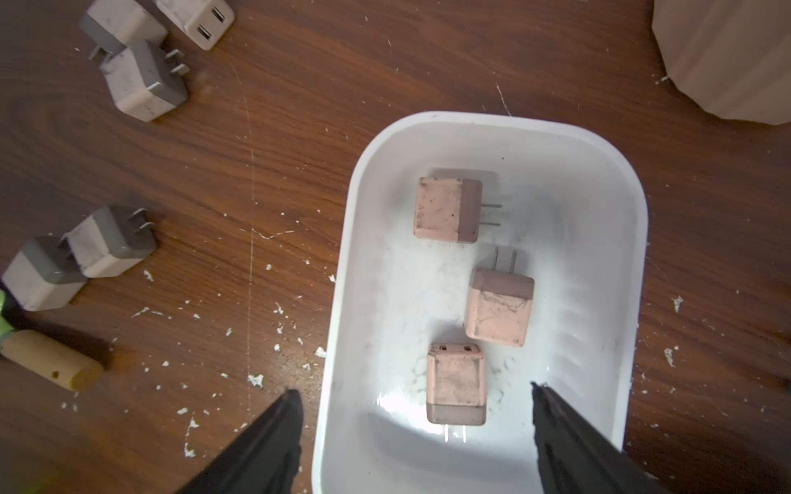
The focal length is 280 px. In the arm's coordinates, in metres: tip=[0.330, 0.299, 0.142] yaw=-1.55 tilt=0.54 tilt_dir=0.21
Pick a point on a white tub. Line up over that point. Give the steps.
White tub: at (561, 180)
Where the gripper would land: (425, 329)
Error right in the image ≈ 0.096 m
Error up in the image ≈ 0.103 m
Image right, in the arm's axes = (cos(yaw), sin(yaw)) = (cos(-1.55), sin(-1.55)) = (0.021, -1.000)
Image up, in the arm's axes = (-sin(yaw), cos(yaw)) = (1.000, 0.021)
Move = error right × image right + error up × image up = 0.096 × (0.021, -1.000) + 0.103 × (1.000, 0.021) = (0.105, -0.094) m
New position = tip + move = (0.330, 0.299) + (0.105, -0.094) = (0.435, 0.205) m
Length of the move = √(0.105² + (-0.094)²) = 0.141 m
Lined up before moving (within 0.02 m)? 0.141 ≥ 0.02, so no
